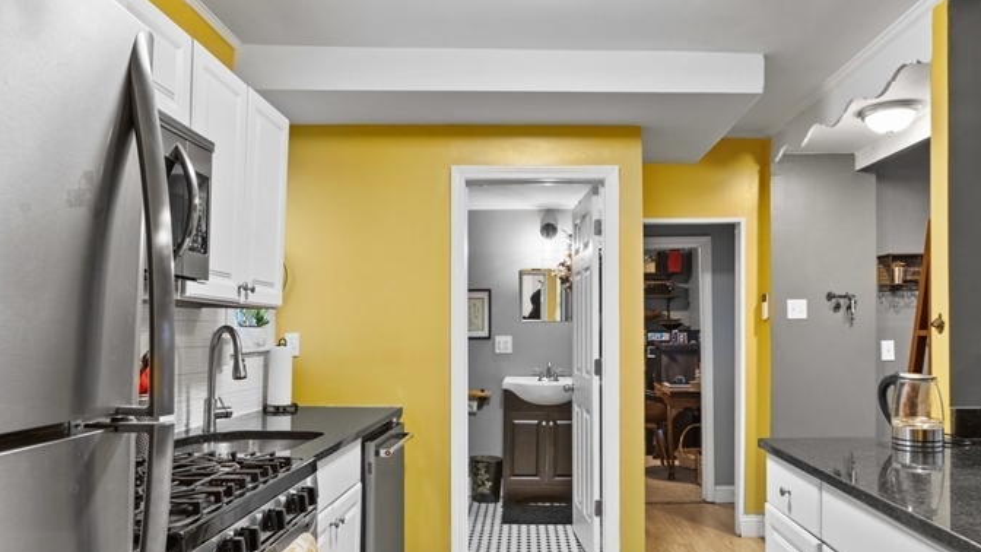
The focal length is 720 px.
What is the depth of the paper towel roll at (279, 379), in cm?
320.1
